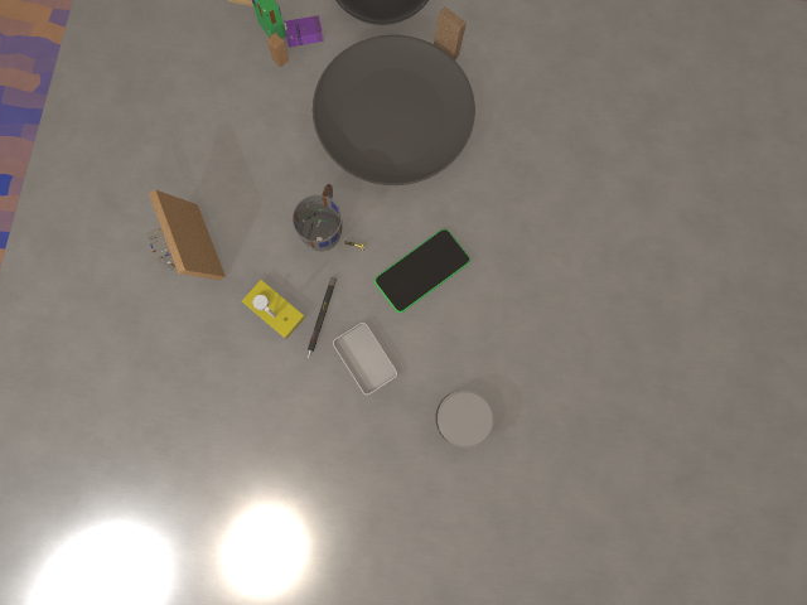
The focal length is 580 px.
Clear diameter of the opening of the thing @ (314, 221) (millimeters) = 71
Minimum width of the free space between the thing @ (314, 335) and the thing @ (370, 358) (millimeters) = 25
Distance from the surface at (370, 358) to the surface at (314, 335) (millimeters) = 93
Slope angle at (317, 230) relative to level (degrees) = 0
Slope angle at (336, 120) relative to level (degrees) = 17
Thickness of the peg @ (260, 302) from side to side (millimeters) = 23
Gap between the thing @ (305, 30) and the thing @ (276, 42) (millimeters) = 17
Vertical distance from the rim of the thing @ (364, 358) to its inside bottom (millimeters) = 12
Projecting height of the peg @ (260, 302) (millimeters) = 10
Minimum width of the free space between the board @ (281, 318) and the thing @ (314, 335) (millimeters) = 19
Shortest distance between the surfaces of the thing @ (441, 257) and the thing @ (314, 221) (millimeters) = 83
